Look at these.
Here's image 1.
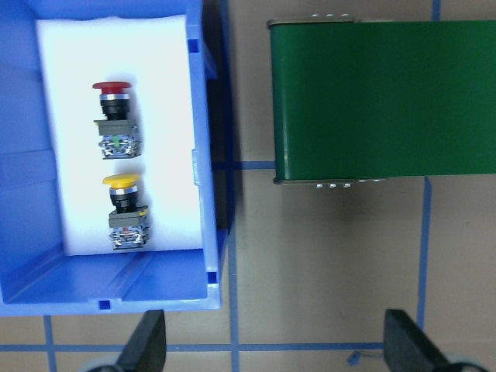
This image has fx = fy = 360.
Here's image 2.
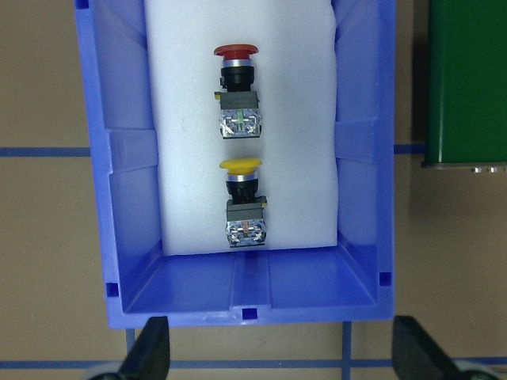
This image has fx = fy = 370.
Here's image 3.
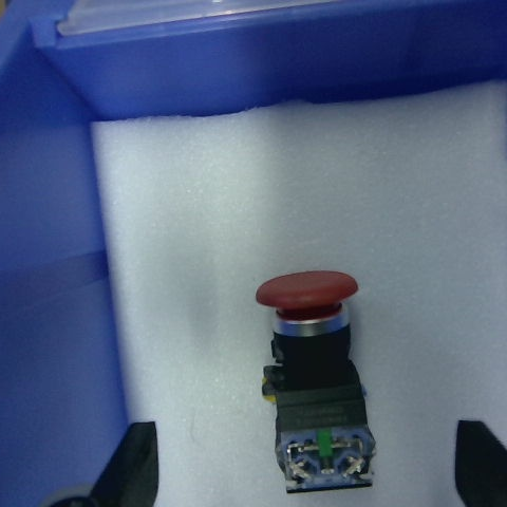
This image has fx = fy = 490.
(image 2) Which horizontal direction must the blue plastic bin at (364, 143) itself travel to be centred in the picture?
left
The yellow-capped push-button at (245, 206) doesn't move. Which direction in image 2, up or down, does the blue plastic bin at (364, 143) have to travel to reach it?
down
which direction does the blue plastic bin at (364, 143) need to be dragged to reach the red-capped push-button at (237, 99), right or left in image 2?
left
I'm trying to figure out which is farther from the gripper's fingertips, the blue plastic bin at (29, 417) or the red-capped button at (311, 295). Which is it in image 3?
blue plastic bin
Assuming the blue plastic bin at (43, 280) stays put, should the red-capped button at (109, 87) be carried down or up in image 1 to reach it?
down
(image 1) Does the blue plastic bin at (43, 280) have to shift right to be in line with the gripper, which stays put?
Yep.
